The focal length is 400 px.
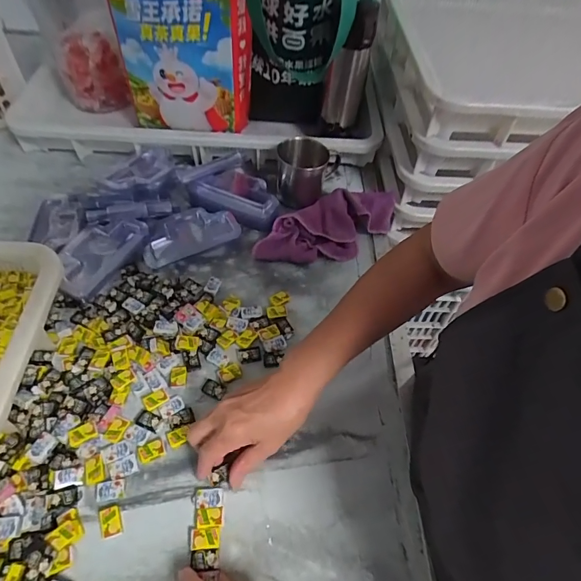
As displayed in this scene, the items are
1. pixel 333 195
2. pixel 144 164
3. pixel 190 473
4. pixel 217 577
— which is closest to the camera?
pixel 217 577

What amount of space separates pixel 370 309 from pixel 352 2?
1.269 ft

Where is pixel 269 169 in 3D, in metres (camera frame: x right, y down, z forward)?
(-0.039, -0.220, 0.728)

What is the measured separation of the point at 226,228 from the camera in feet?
1.949

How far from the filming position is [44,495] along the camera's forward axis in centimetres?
38.0

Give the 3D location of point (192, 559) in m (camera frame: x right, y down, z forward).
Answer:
(-0.090, 0.247, 0.365)

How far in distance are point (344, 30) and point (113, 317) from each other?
47.1 centimetres

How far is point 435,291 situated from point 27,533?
459mm

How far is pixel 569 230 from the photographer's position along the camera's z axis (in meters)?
0.253

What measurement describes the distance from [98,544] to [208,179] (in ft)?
1.606

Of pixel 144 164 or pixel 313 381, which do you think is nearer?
pixel 313 381

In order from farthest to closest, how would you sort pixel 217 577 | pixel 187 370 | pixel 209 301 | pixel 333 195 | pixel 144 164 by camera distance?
pixel 144 164, pixel 333 195, pixel 209 301, pixel 187 370, pixel 217 577

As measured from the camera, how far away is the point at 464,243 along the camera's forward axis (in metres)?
0.349

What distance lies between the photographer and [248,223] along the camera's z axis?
2.017 ft

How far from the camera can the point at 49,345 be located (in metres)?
0.476

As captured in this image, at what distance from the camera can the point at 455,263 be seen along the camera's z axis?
1.180ft

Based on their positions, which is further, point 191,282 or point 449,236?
point 191,282

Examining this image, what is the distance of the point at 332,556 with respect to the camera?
380 millimetres

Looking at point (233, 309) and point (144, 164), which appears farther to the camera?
point (144, 164)

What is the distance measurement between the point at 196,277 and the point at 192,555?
0.329 meters

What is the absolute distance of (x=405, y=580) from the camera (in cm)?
36.9

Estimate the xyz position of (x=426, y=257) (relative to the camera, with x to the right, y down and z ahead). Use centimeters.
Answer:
(14.3, -3.5, 41.9)

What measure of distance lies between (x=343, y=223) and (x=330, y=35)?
0.898 feet
